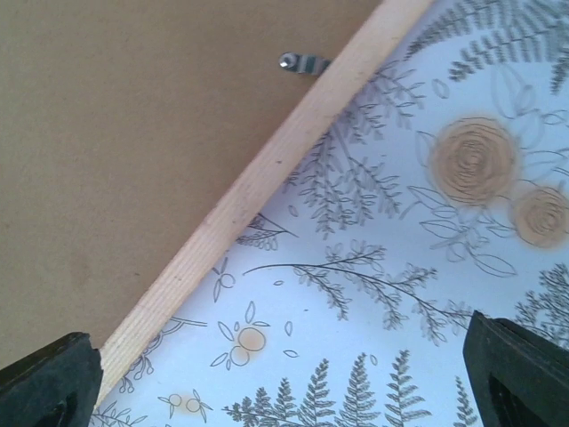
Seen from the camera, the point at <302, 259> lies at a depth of 17.6 cm.
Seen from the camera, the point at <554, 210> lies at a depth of 17.5 cm.
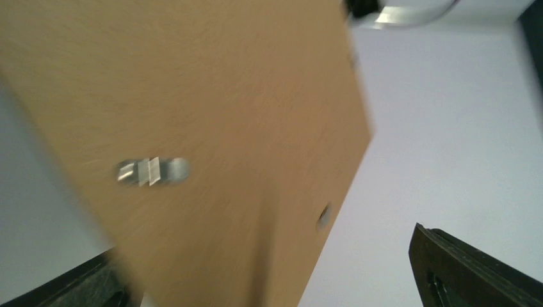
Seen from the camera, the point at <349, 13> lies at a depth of 33.8 cm.
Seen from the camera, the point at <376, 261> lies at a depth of 61.5 cm.
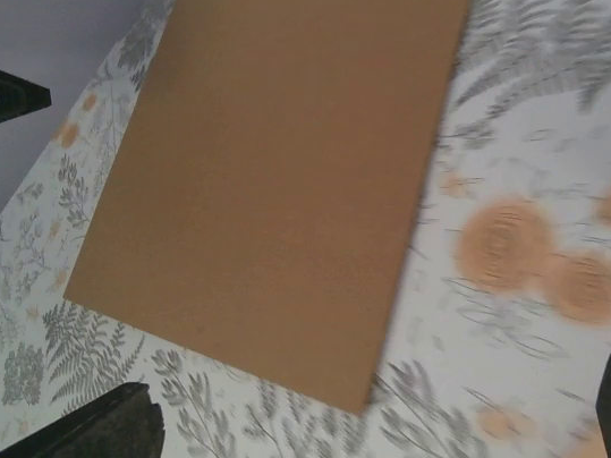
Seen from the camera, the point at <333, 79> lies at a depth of 31.3 cm.
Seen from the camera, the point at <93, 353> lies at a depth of 38.5 cm.
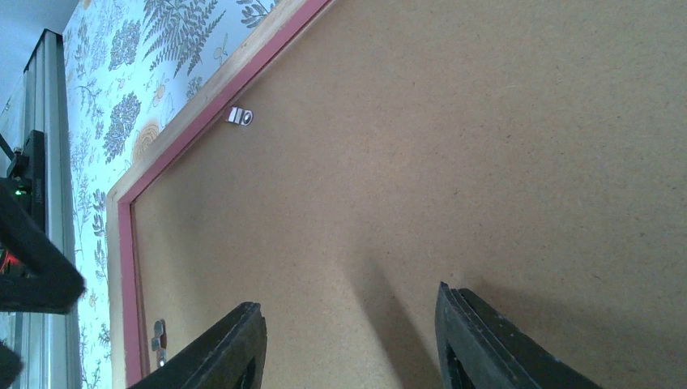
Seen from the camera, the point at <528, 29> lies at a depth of 11.0 cm.
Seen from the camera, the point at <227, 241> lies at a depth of 16.4 cm.
